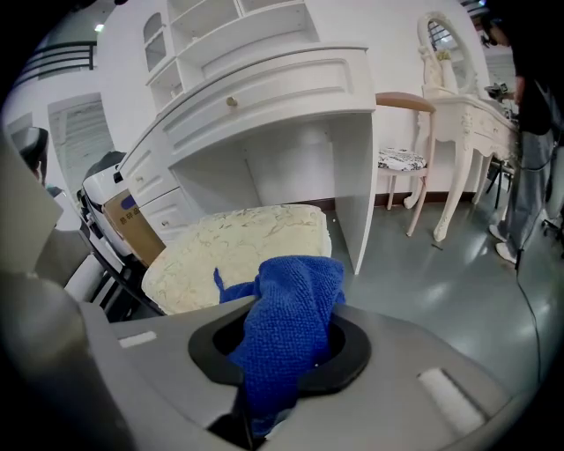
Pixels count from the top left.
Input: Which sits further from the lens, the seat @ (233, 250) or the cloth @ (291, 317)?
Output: The seat is the more distant one.
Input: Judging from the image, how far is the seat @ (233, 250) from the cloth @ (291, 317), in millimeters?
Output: Close to 147 millimeters.
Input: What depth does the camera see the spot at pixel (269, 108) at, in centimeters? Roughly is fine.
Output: Depth: 23 centimeters.
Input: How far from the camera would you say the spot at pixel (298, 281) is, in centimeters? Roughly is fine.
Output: Around 8 centimeters.
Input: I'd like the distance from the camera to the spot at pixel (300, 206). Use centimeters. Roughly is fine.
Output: 25 centimeters, roughly.
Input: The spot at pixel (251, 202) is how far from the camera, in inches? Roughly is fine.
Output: Close to 37 inches.
